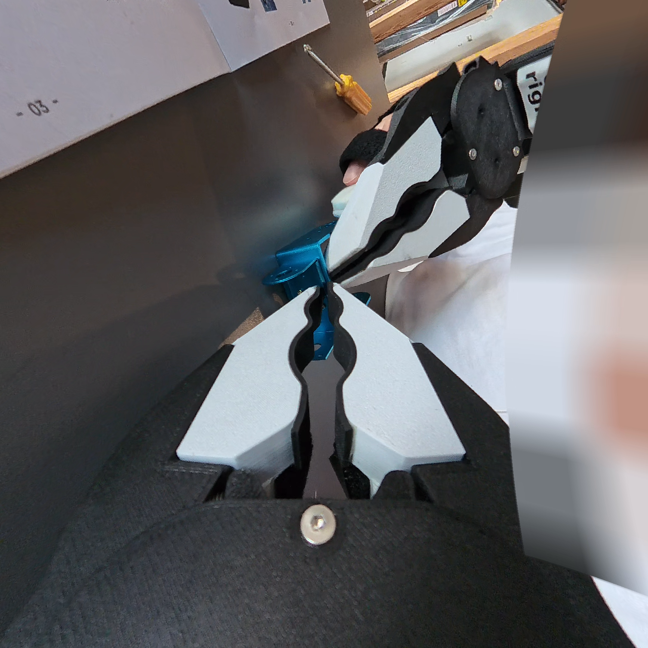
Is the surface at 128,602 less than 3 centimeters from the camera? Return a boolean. False
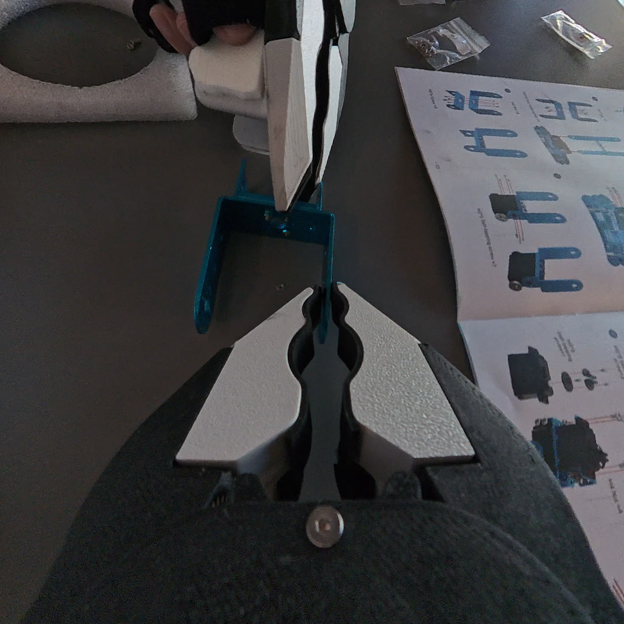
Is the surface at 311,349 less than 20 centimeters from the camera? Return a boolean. True
